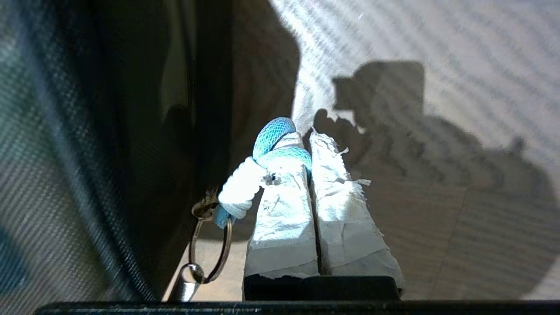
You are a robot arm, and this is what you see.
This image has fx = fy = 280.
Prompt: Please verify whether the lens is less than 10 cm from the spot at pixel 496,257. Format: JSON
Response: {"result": false}

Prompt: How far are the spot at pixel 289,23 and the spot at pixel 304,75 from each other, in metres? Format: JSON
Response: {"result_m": 0.039}

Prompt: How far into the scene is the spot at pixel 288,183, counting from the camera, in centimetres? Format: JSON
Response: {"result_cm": 9.2}

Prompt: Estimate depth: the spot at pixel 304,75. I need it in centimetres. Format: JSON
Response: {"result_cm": 21.5}

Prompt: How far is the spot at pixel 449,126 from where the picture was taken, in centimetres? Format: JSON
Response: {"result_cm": 21.4}

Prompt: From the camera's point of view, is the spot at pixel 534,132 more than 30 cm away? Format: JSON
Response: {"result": false}

